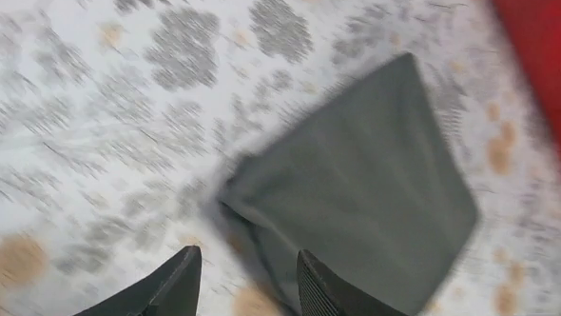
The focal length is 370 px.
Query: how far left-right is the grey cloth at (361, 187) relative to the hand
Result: 10.2 cm to the right to line up with the grey cloth.
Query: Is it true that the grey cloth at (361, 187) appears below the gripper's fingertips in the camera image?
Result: No.
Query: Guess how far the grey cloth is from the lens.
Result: It's 33.6 cm away.
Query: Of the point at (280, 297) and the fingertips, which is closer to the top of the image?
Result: The fingertips are nearer the top of the image than the point at (280, 297).
